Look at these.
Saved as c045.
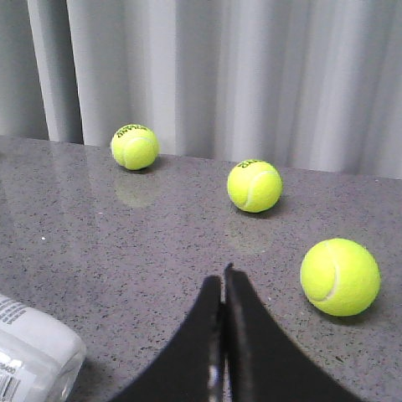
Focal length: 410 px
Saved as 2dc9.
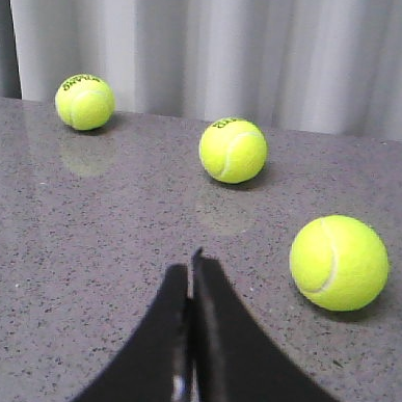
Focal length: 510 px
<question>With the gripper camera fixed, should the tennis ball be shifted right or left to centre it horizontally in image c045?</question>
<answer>left</answer>
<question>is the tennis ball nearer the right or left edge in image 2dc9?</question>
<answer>right</answer>
